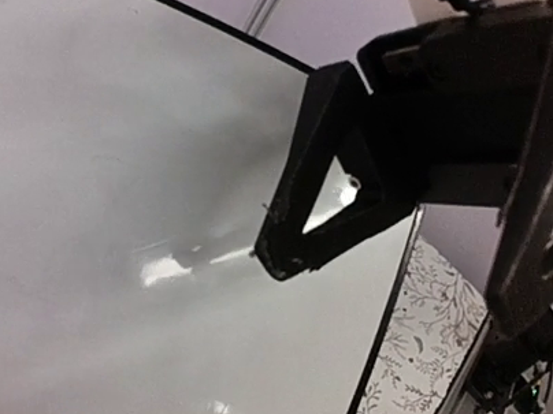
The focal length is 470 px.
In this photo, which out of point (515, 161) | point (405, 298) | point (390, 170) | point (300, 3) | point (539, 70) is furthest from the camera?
point (300, 3)

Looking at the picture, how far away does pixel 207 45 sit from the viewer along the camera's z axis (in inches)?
10.38

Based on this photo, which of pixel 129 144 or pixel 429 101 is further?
pixel 129 144

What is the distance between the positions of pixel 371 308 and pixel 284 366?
0.07 meters

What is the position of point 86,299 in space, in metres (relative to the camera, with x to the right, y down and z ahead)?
(-0.099, 0.049, 0.228)

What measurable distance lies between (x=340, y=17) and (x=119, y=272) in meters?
0.77

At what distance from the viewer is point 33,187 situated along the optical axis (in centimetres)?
22.5

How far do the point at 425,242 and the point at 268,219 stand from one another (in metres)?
0.68

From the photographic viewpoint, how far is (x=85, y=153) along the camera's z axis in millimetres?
236

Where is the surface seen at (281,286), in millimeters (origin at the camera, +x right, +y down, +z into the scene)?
(3, 45, 262)

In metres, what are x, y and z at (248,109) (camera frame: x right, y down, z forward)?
(-0.016, -0.057, 0.268)

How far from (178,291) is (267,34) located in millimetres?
827

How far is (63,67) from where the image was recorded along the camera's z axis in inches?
9.28

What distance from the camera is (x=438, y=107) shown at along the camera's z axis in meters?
0.15

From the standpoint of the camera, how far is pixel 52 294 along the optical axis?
8.74 inches

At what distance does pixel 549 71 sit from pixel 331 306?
0.20 m

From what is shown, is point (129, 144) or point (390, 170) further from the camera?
point (129, 144)

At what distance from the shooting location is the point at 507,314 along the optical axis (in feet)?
0.26

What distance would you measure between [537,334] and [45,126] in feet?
1.87

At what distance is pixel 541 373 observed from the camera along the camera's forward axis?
20.12 inches

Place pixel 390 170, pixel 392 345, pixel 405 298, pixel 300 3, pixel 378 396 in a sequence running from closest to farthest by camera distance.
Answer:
pixel 390 170 < pixel 378 396 < pixel 392 345 < pixel 405 298 < pixel 300 3

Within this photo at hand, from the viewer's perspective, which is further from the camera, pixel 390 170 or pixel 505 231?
pixel 390 170

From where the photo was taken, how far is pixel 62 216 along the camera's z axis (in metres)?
0.23
